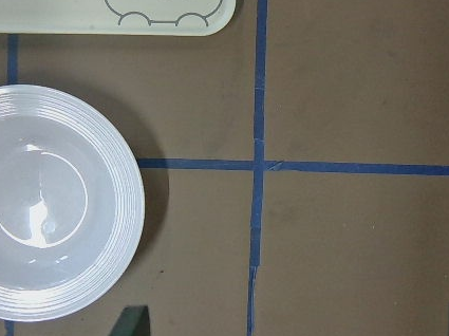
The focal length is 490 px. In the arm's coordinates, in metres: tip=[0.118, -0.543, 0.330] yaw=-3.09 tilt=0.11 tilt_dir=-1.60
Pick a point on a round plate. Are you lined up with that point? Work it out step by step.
Round plate: at (31, 200)
Spot straight below the gripper: (270, 198)
Error right in the image ≈ -0.238 m
Error up in the image ≈ 0.004 m
Image right, in the arm's axes = (cos(yaw), sin(yaw)) = (cos(-3.09), sin(-3.09)) = (-0.999, -0.052)
Image up, in the arm's axes = (-sin(yaw), cos(yaw)) = (0.052, -0.999)
Move = error right × image right + error up × image up = -0.238 × (-0.999, -0.052) + 0.004 × (0.052, -0.999) = (0.238, 0.008) m
Target = tip + move = (0.118, -0.543) + (0.238, 0.008) = (0.356, -0.535) m
Length of the move = √(0.238² + 0.008²) = 0.238 m
Lined up (within 0.02 m)? 0.238 ≥ 0.02, so no
